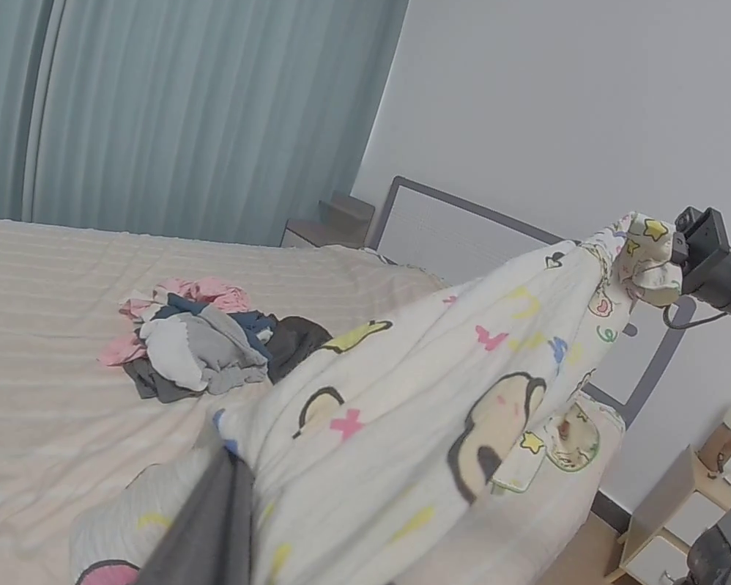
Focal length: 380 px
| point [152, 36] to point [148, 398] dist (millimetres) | 1358 |
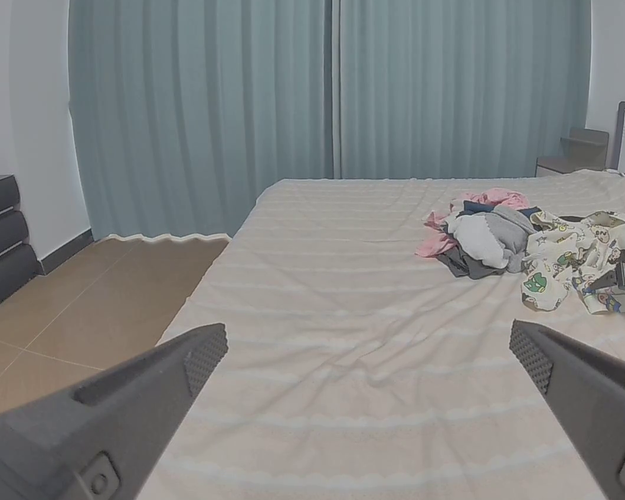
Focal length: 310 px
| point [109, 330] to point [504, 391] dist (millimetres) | 1334 |
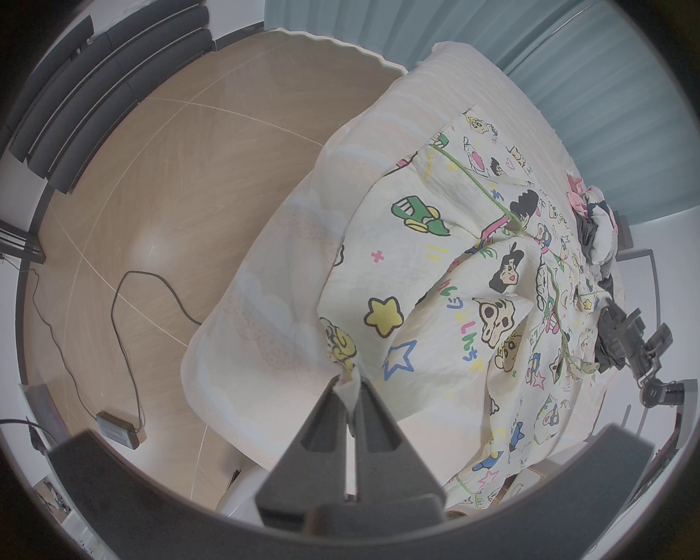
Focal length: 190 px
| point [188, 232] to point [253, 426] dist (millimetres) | 616 |
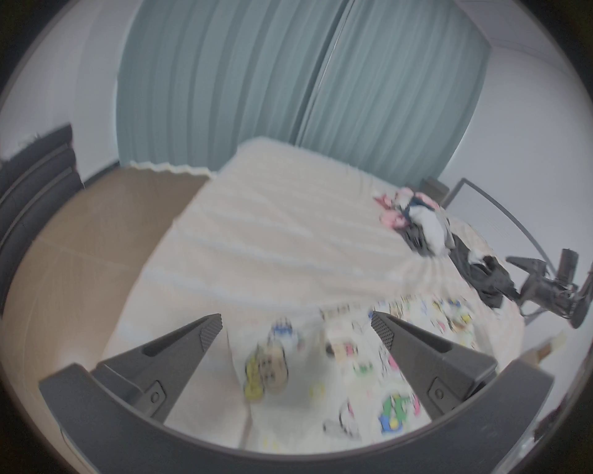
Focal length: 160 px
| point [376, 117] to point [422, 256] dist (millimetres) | 1256 |
